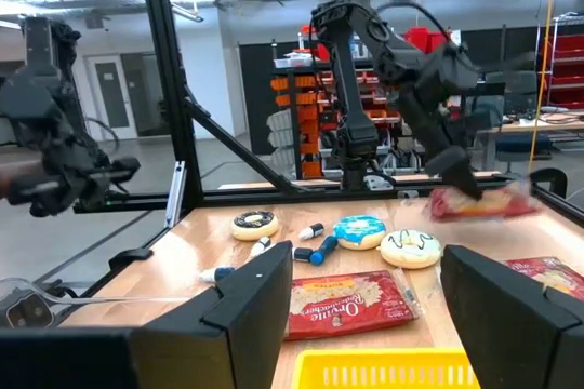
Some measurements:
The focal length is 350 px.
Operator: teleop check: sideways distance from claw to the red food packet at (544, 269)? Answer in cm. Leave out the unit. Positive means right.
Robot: 24.8
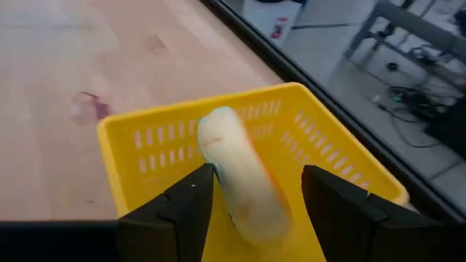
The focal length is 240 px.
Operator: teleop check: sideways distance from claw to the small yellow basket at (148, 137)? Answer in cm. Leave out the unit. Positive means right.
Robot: -6.5
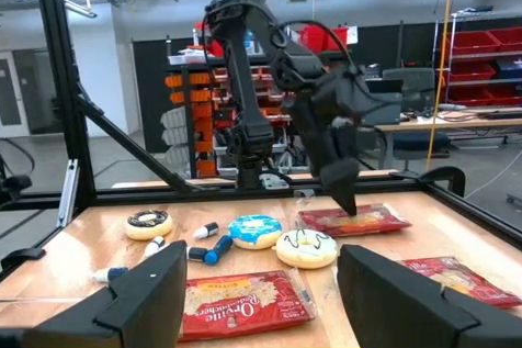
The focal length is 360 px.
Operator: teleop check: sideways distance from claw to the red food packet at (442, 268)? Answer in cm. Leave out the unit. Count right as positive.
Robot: 24.8
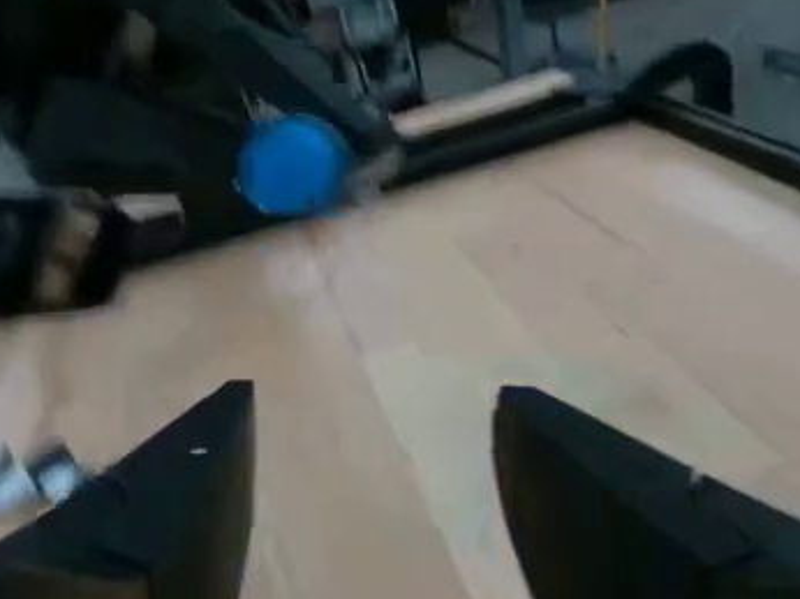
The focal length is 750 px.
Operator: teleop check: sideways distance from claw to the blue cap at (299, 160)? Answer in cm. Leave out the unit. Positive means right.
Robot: -1.1
